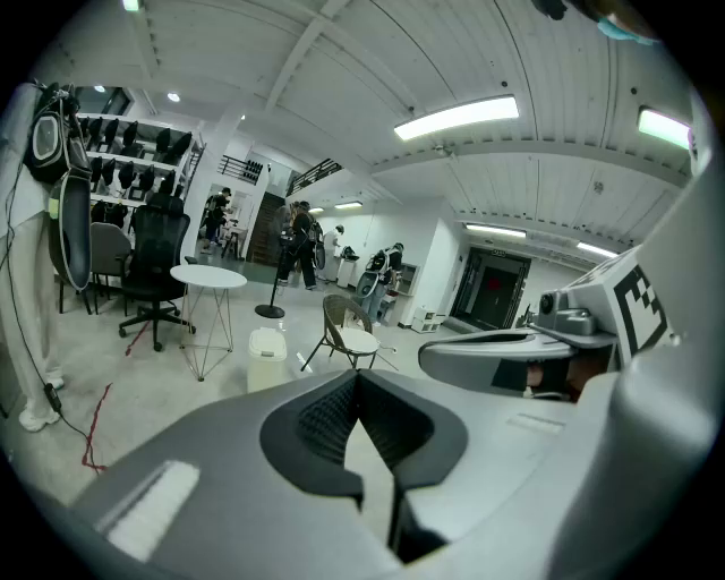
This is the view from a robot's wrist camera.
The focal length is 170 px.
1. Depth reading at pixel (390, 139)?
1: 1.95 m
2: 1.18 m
1
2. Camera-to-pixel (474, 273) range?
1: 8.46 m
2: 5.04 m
2
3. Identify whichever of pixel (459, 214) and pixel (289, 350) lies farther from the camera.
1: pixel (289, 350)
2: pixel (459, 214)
2
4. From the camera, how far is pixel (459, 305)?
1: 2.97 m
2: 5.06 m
2
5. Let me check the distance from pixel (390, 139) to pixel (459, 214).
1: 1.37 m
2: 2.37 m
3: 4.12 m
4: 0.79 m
2
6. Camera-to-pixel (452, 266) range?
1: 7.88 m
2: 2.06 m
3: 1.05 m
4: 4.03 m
4
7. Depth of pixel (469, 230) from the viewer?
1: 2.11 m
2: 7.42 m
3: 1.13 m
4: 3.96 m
4
